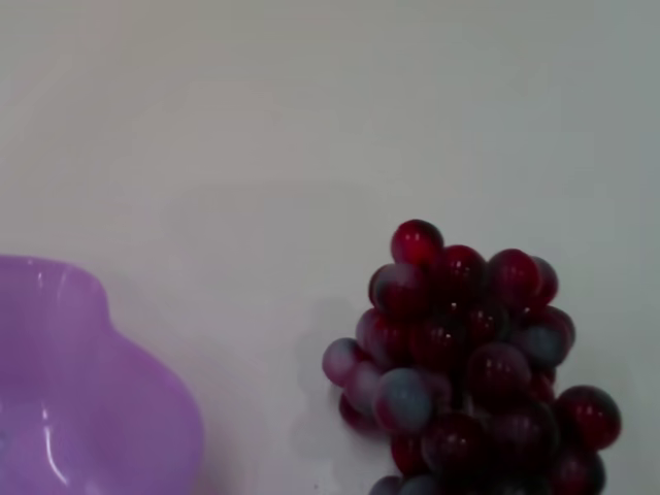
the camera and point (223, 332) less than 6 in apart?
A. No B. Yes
A
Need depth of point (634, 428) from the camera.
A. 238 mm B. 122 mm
A
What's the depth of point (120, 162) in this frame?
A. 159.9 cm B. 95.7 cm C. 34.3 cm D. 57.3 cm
C
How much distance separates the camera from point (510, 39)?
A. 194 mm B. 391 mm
B
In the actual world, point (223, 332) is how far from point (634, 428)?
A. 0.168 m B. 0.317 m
A
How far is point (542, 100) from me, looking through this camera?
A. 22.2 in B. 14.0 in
B
